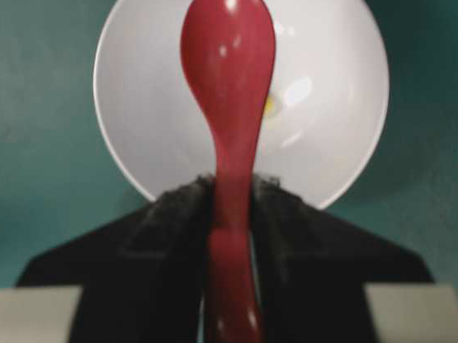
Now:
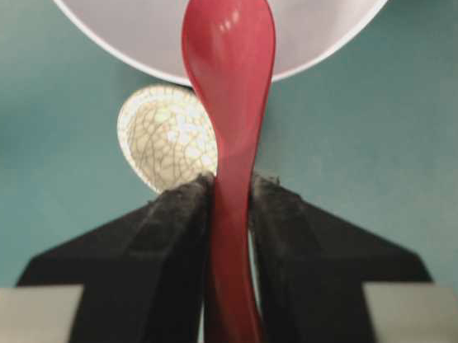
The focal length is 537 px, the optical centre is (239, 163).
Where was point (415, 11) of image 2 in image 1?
[362, 208]
